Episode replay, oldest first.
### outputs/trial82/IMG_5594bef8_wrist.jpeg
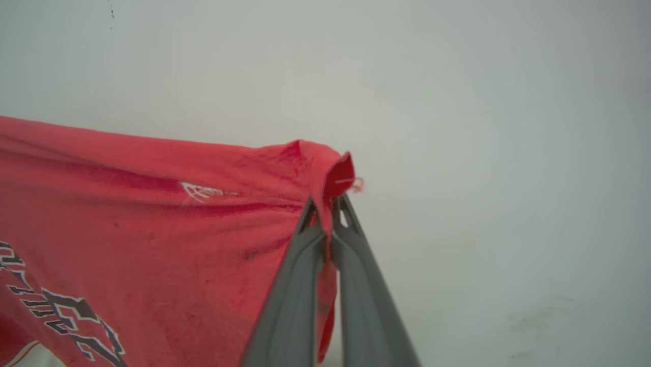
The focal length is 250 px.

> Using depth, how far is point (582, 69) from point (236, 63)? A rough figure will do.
roughly 44 centimetres
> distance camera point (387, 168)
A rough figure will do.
I'd estimate 35 centimetres.
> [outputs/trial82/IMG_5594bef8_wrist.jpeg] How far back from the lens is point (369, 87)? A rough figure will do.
It's roughly 33 centimetres from the lens.
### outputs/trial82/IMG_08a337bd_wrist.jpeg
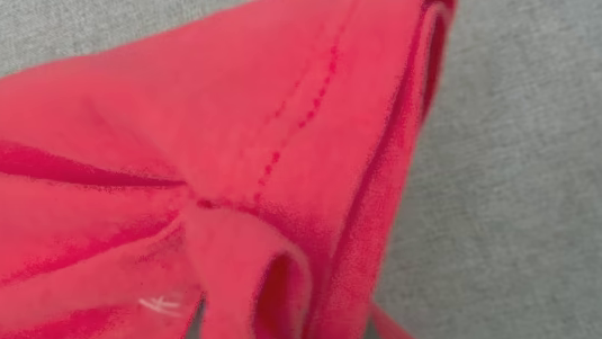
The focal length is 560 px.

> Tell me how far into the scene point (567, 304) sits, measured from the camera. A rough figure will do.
I'd estimate 15 centimetres.
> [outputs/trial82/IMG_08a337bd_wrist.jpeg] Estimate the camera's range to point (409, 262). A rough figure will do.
Maybe 16 centimetres.
